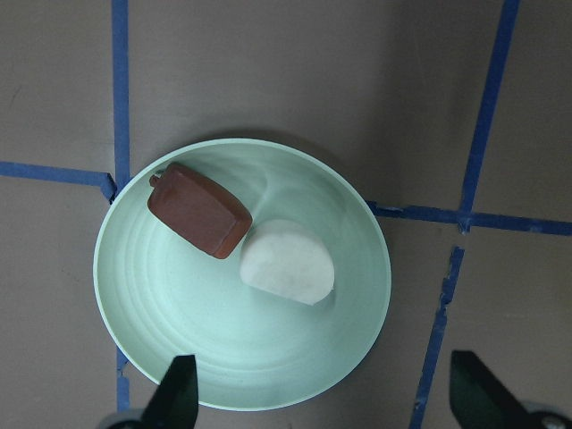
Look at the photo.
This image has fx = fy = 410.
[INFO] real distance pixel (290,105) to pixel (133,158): 11.2 cm
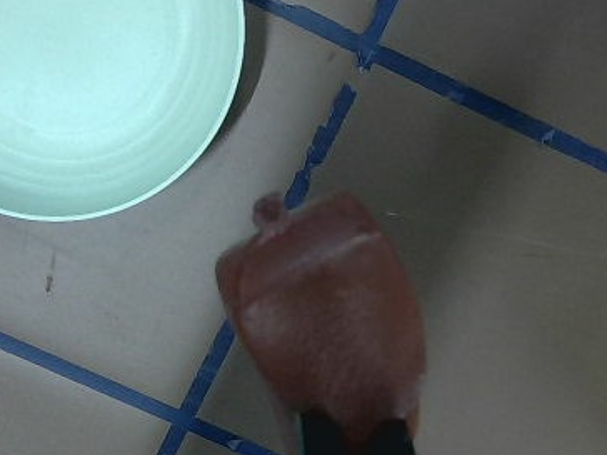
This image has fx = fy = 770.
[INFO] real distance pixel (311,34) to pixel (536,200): 15.0 cm
